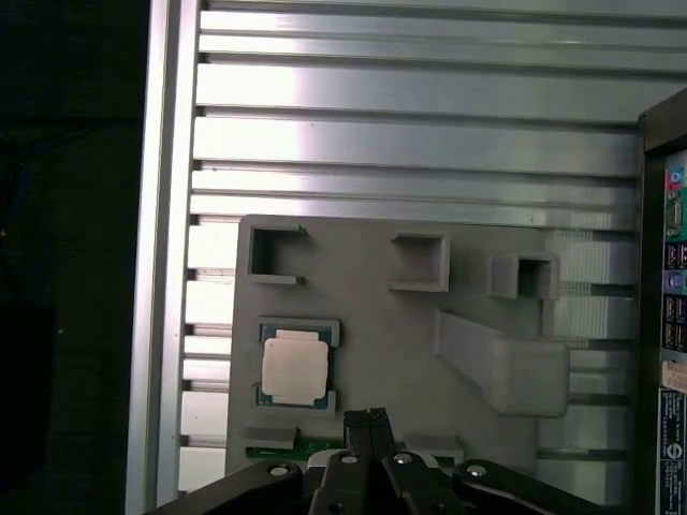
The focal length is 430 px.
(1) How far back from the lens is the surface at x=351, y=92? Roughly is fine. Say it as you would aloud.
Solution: Thirty-one centimetres
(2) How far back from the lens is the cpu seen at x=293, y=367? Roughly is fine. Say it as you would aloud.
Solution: Twenty-eight centimetres
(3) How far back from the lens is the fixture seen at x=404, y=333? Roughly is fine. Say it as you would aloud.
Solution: Thirty centimetres
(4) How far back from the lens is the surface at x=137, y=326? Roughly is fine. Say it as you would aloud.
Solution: Thirty-one centimetres
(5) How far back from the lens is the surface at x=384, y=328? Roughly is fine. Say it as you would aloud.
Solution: Thirty centimetres
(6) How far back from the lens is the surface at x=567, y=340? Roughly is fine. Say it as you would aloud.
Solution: Thirty-one centimetres
